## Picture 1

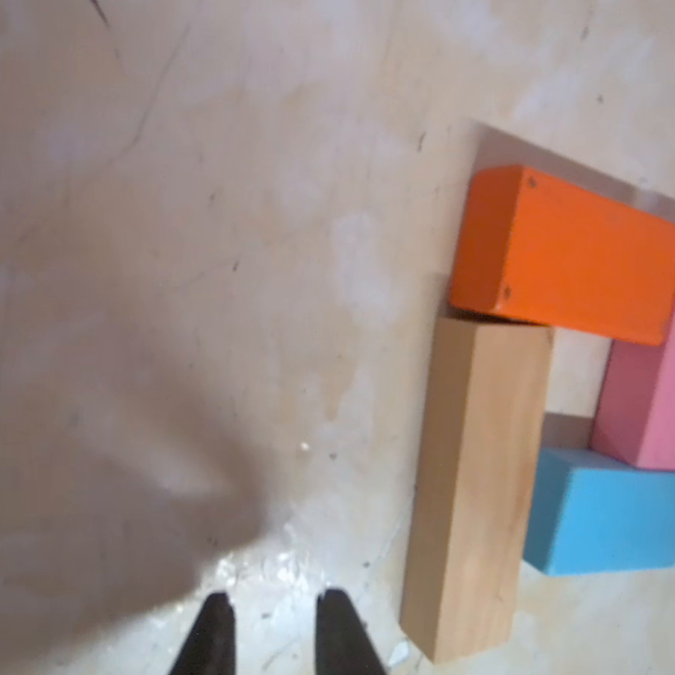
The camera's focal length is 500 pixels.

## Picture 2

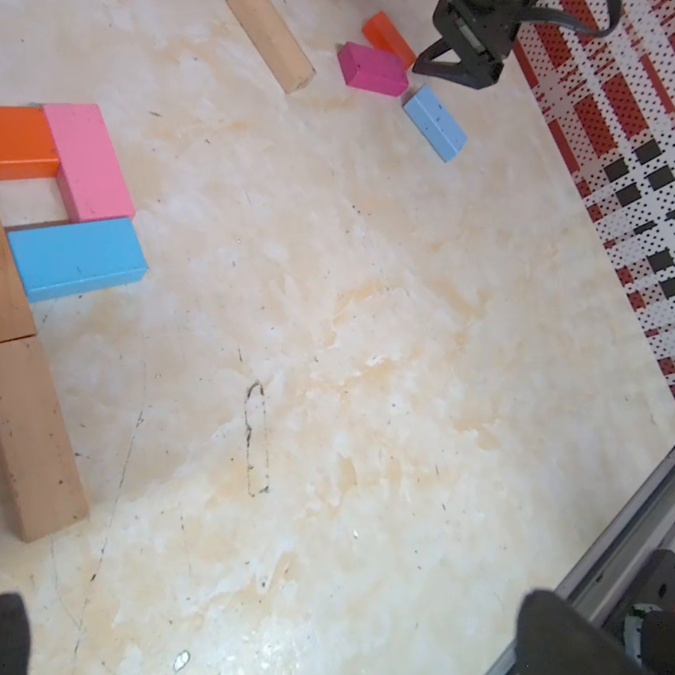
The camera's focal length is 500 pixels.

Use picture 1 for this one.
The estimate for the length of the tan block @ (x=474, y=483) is 7.5 cm.
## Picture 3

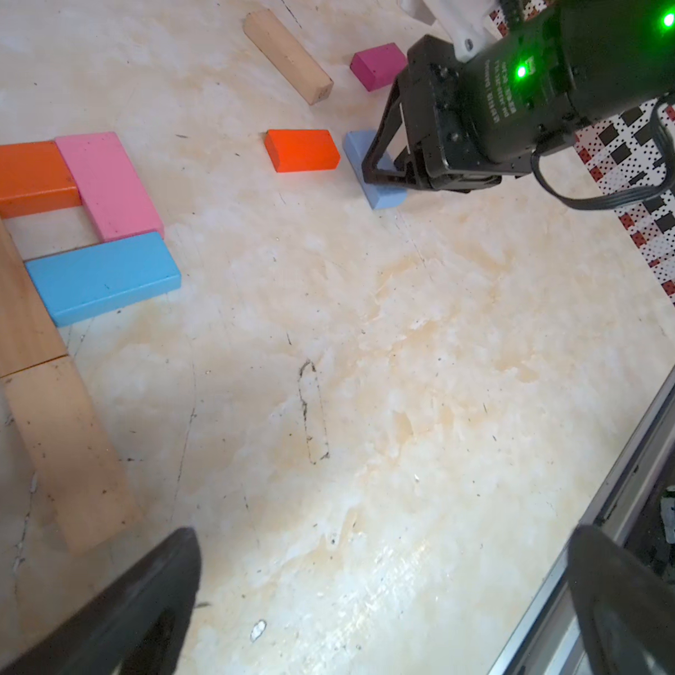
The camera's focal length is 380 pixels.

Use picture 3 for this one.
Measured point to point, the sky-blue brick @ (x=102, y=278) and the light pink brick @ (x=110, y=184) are 5.3 cm apart.
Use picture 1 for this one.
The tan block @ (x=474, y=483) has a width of 2.9 cm.
